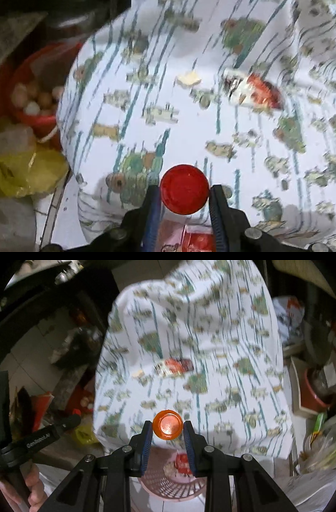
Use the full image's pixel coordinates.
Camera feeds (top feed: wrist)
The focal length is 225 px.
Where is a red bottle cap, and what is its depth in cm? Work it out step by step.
Position in the image: (183, 193)
Opposite edges: (184, 164), (184, 215)
Apparent span = 215 - 164 = 51 px
Real span: about 3.2 cm
Depth = focal length * real span / apparent span = 225 * 3.2 / 51 = 14.1 cm
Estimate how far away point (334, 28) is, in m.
0.288
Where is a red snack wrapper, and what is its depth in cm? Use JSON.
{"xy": [256, 88], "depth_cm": 36.2}
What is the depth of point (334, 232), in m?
0.280
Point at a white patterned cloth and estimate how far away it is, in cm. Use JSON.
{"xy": [260, 70], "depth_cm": 39.3}
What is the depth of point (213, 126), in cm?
32.5
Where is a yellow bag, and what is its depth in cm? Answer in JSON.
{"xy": [25, 172], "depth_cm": 34.1}
